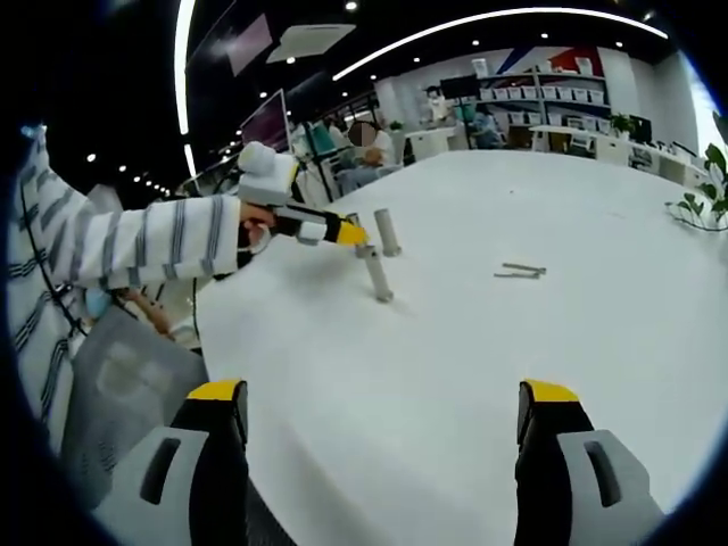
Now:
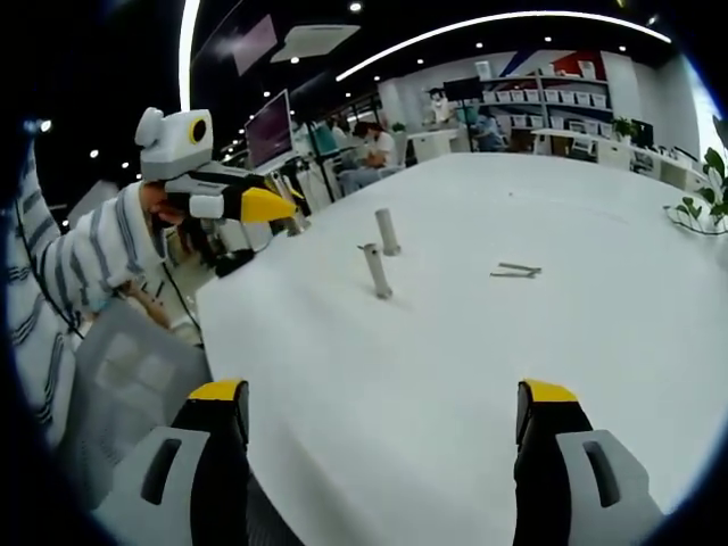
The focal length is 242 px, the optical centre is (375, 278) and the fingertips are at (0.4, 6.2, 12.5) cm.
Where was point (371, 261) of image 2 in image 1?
[370, 263]
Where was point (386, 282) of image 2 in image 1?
[386, 285]
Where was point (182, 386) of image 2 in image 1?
[180, 389]
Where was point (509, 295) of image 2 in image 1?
[512, 296]
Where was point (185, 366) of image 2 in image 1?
[183, 372]
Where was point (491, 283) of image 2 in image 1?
[494, 284]
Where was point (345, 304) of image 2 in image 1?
[344, 307]
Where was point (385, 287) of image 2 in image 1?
[385, 290]
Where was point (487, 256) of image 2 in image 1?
[489, 256]
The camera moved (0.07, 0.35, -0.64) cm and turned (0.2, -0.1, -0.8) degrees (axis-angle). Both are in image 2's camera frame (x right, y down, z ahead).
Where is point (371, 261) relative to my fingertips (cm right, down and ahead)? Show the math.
Match in image 1: (370, 263)
Lens distortion: small
Corrected for the turn = (370, 263) rotated by (-0.2, 0.1, 0.8) degrees = (371, 264)
Disparity in y = 264 - 261 = 3 px, too small to triangulate
Depth: about 24.1 cm
Right of the camera = (x - centre x) * depth / focal length = (371 - 375) * 24.1 / 242 = -0.4 cm
Down from the camera = (y - centre y) * depth / focal length = (261 - 278) * 24.1 / 242 = -1.7 cm
From the fingertips = (right, down, depth) - fingertips = (-0.4, -1.7, 24.1) - (0.4, 6.2, 12.5) = (-0.8, -7.9, 11.6) cm
Would closing now pinch that exact spot? no
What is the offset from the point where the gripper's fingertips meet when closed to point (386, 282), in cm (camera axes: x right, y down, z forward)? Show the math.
Match in image 1: (386, 285)
Lens distortion: small
Corrected for the turn = (386, 285) rotated by (-0.2, 0.1, 0.8) degrees = (386, 286)
Disparity in y = 286 - 282 = 4 px, too small to triangulate
Depth: about 26.0 cm
Right of the camera = (x - centre x) * depth / focal length = (386 - 375) * 26.0 / 242 = 1.2 cm
Down from the camera = (y - centre y) * depth / focal length = (282 - 278) * 26.0 / 242 = 0.4 cm
From the fingertips = (right, down, depth) - fingertips = (1.2, 0.4, 26.0) - (0.4, 6.2, 12.5) = (0.8, -5.8, 13.5) cm
Would closing now pinch that exact spot? no
